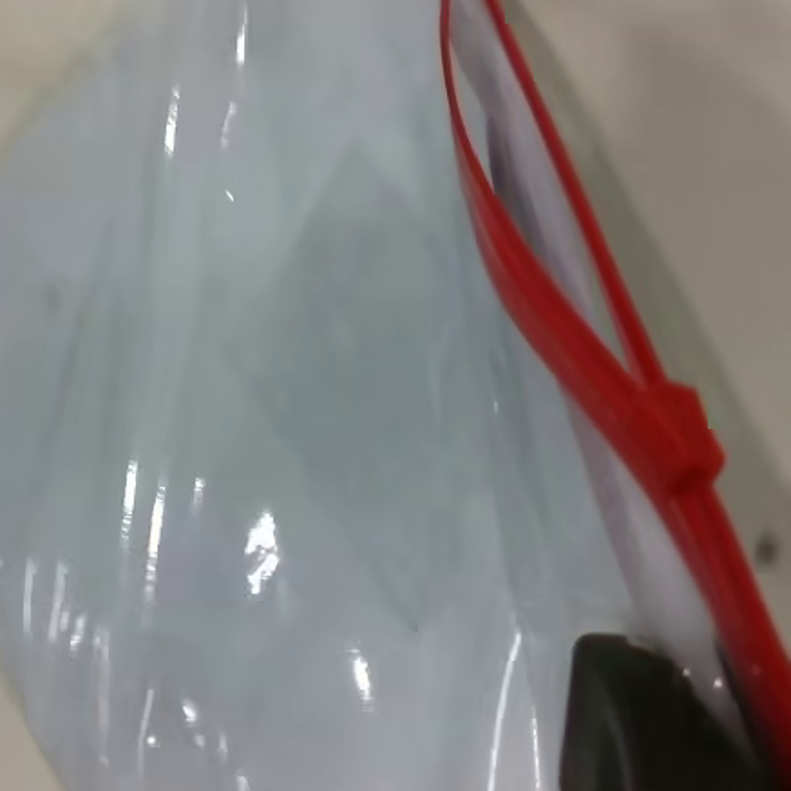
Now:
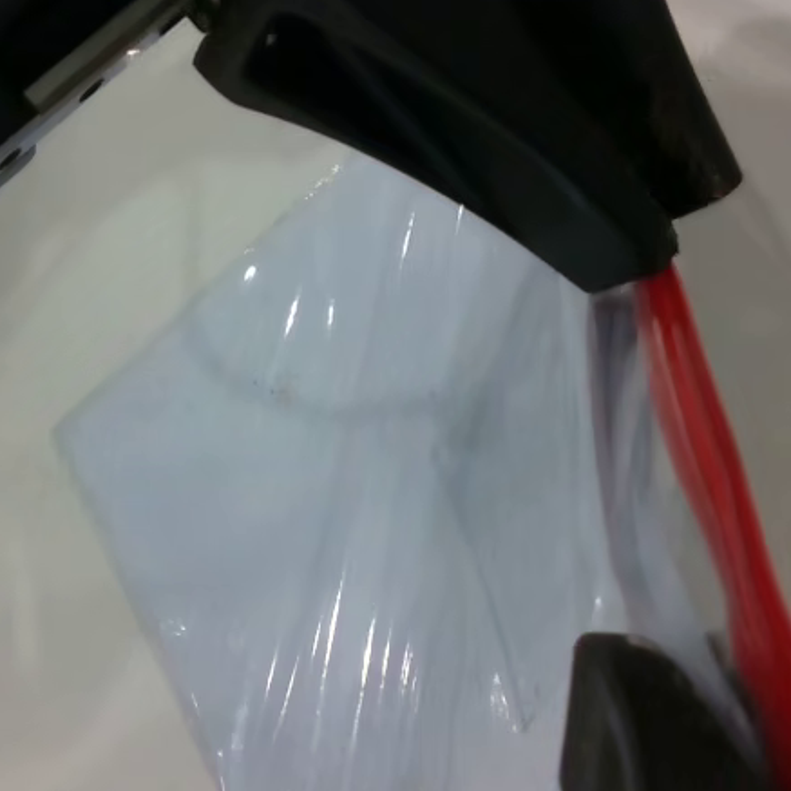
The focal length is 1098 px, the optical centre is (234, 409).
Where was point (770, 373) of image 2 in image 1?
out of view
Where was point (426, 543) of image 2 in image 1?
[494, 352]
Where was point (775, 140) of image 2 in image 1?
out of view
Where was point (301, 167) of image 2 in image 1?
out of view
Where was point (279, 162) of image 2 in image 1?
out of view
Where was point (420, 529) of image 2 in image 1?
[488, 335]
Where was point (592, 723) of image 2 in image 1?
on the gripper
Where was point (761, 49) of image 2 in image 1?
out of view
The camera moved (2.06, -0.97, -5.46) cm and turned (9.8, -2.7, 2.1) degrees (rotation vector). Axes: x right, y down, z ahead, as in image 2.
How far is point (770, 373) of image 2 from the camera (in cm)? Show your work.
In image 1: out of view, so can't triangulate
Depth ≈ 27.7 cm
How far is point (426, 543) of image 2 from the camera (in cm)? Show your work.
In image 1: (494, 352)
Lens distortion: small
Corrected for the turn = (494, 352) rotated by (-9.8, 2.7, -2.1) degrees = (552, 530)
Shift in x = 552 − 426 = 126 px
Pixels from centre = 552 − 234 = 318 px
Depth = (focal length × move right − pixels from centre × move ahead) ÷ shift = (1098 × 2.06 − 318 × (-5.46)) ÷ 126 = (2261.88 − (-1736.28)) ÷ 126 = 3998.16 ÷ 126 = 31.7 cm
